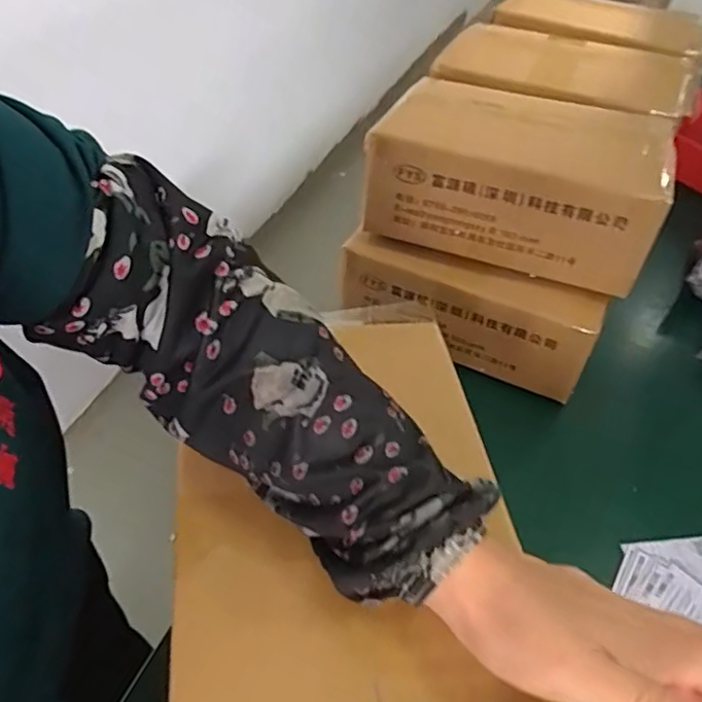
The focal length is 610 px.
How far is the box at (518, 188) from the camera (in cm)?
59.9
